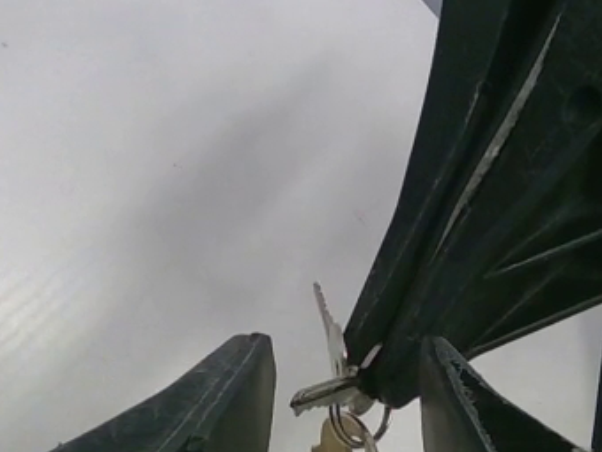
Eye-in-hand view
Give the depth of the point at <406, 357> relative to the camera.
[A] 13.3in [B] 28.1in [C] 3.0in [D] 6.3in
D
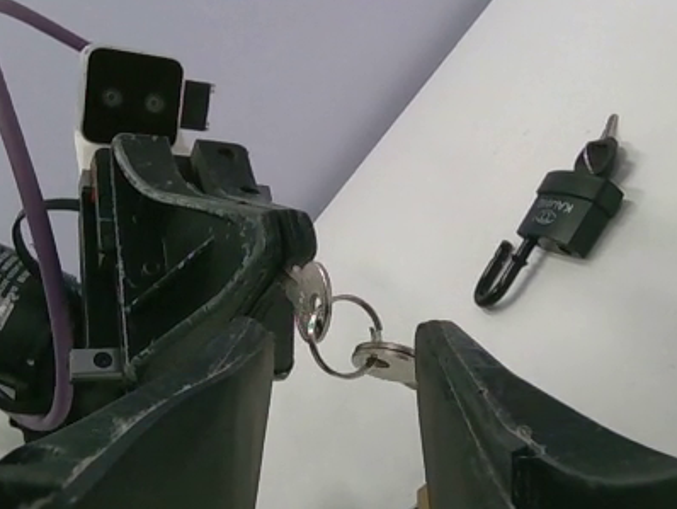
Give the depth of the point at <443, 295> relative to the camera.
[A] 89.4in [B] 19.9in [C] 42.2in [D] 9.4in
B
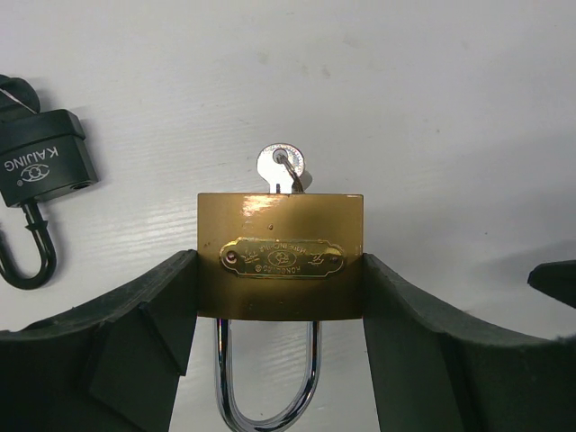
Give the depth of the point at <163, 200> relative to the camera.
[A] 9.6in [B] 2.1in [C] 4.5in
A
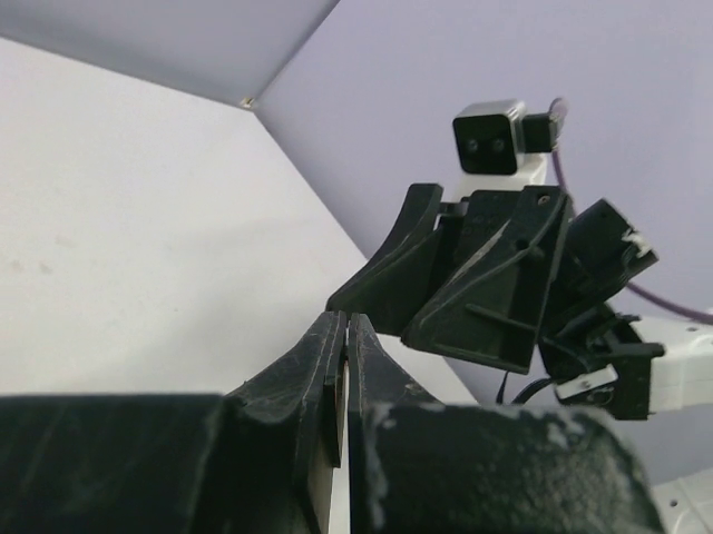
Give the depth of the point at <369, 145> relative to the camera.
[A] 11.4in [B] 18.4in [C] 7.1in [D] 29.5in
D
